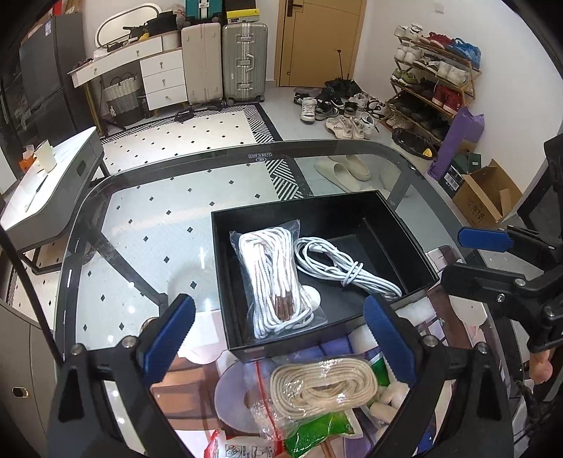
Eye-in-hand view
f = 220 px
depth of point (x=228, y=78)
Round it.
Estimated at 134 centimeters.
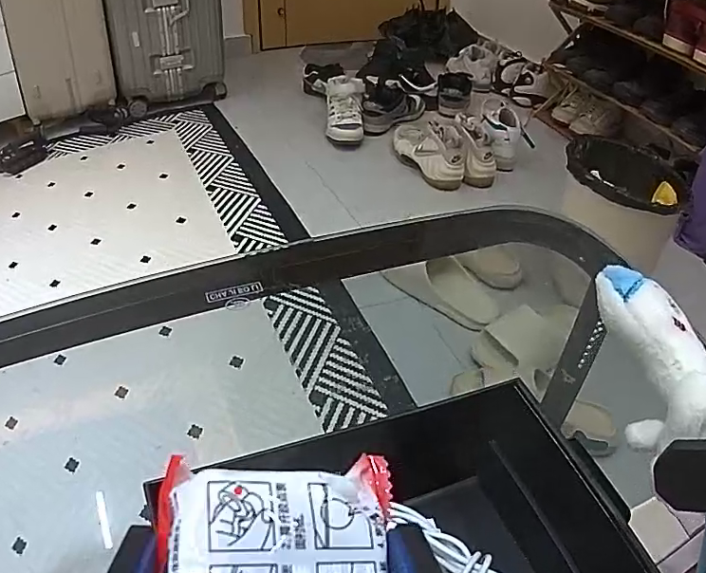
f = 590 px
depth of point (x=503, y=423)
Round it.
Estimated at 28 centimeters.
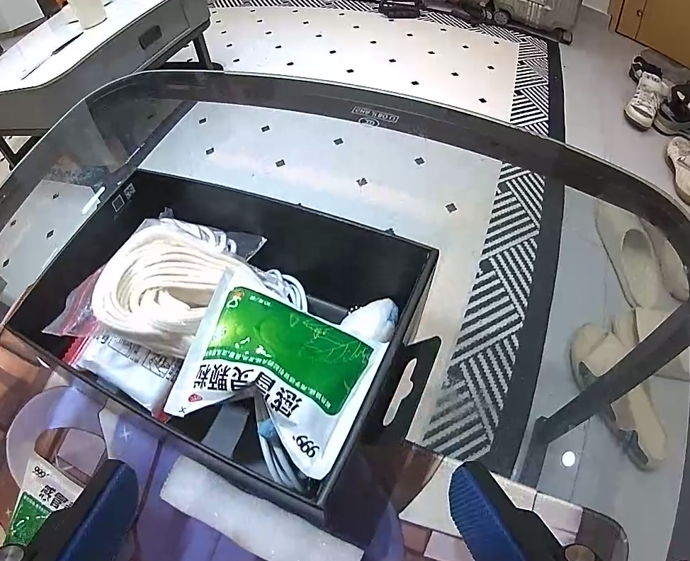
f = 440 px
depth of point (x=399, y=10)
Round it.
Estimated at 144 centimeters.
